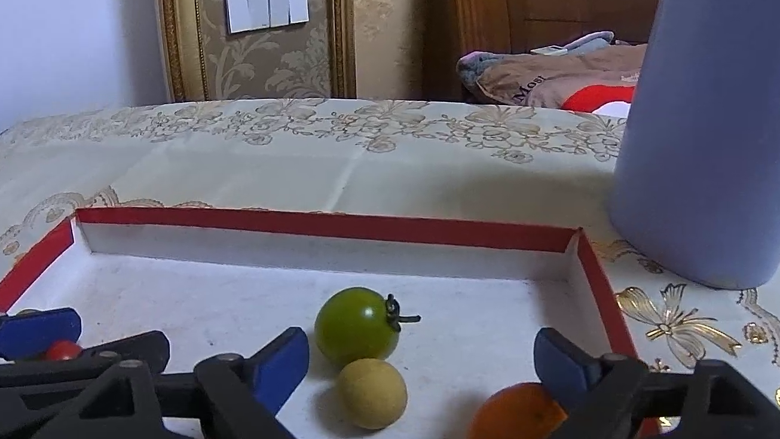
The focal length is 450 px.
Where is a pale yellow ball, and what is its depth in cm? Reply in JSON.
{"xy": [372, 388], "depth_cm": 15.6}
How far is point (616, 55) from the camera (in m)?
1.201
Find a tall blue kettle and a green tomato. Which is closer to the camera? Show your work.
Tall blue kettle: pixel (724, 153), depth ≈ 21.3 cm
Green tomato: pixel (355, 326), depth ≈ 17.4 cm
Comparison: 17.4 < 21.3
Answer: green tomato
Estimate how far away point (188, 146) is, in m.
0.405
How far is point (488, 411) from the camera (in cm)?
14.3
